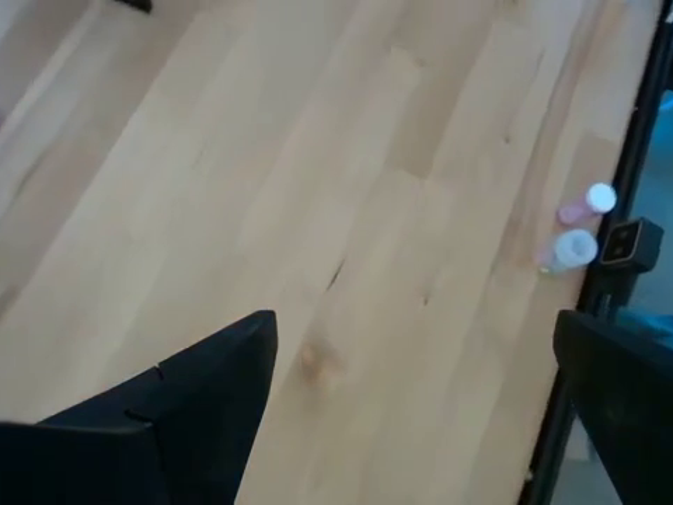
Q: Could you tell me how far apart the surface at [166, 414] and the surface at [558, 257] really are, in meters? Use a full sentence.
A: Between the surface at [166, 414] and the surface at [558, 257], the distance is 0.403 m.
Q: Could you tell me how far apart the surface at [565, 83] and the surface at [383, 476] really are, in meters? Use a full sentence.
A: Between the surface at [565, 83] and the surface at [383, 476], the distance is 0.455 m.
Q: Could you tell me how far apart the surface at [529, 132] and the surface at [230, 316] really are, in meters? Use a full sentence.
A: Between the surface at [529, 132] and the surface at [230, 316], the distance is 0.361 m.
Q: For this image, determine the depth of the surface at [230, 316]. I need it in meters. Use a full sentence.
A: The surface at [230, 316] sits 0.412 m from the camera.
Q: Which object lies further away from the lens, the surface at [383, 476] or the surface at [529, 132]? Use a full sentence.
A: Between the surface at [529, 132] and the surface at [383, 476], the one that lies farther from the camera is the surface at [529, 132].
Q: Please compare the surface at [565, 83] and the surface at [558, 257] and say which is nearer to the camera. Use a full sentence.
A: Of the surface at [558, 257] and the surface at [565, 83], the one nearer the lens is the surface at [558, 257].
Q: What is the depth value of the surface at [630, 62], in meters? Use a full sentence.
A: The camera is separated from the surface at [630, 62] by 0.507 m.
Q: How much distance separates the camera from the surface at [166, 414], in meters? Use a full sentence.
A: Relative to the camera, the surface at [166, 414] sits at a depth of 0.064 m.
